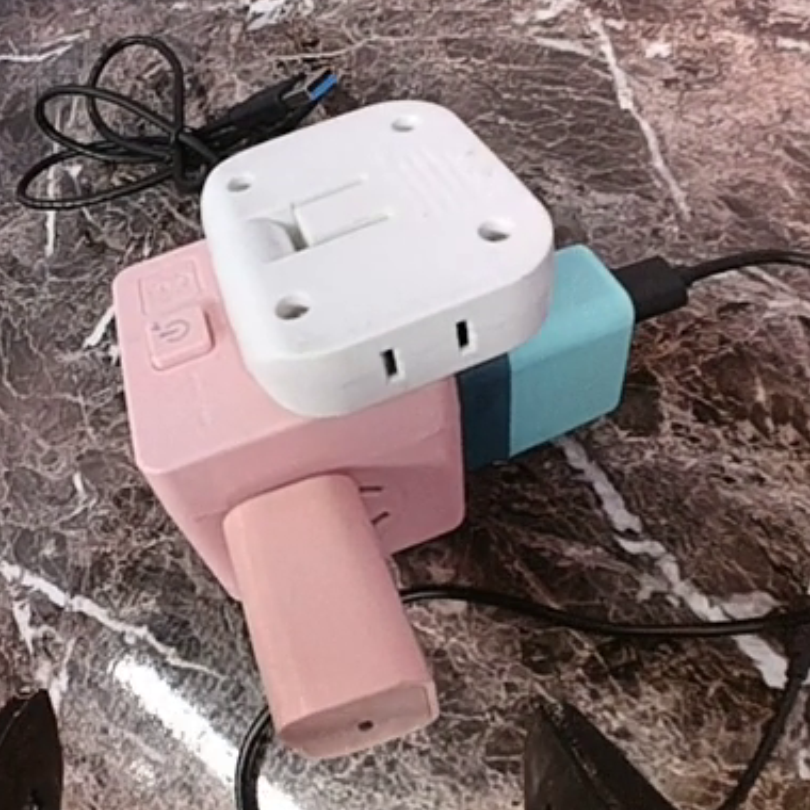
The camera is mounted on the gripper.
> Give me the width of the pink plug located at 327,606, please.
2.6 centimetres.
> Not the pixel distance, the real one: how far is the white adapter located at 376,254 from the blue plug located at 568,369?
5.6 centimetres.
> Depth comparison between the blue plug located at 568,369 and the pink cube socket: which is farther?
The blue plug.
